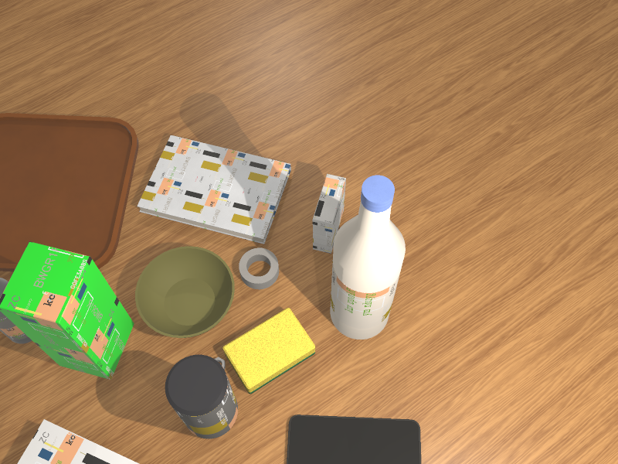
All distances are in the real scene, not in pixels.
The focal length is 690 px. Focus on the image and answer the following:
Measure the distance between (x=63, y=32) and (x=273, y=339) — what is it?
64.6cm

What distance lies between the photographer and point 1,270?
0.921m

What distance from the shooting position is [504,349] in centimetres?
86.6

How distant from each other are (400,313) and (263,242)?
0.208 m

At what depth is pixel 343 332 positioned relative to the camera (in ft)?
2.854

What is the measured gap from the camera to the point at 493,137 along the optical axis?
102.0 centimetres

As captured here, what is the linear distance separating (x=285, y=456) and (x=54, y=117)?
60.2 cm

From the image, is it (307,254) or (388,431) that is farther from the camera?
(307,254)

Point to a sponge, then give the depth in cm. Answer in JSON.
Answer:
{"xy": [269, 350], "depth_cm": 84.1}

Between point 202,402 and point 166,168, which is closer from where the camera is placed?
point 202,402

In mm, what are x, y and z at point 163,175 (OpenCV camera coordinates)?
(-206, -79, 974)

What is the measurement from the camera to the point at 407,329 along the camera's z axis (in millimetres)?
880

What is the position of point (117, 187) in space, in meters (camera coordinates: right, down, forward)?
(-0.273, -0.063, 0.980)

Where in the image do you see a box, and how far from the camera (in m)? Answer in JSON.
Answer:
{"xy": [67, 309], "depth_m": 0.689}

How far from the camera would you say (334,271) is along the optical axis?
29.90 inches

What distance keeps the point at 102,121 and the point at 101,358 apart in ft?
1.280

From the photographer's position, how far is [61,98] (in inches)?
41.78

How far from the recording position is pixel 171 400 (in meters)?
0.717

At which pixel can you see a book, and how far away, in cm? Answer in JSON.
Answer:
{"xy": [215, 189], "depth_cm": 96.3}

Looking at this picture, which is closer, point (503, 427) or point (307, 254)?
point (503, 427)
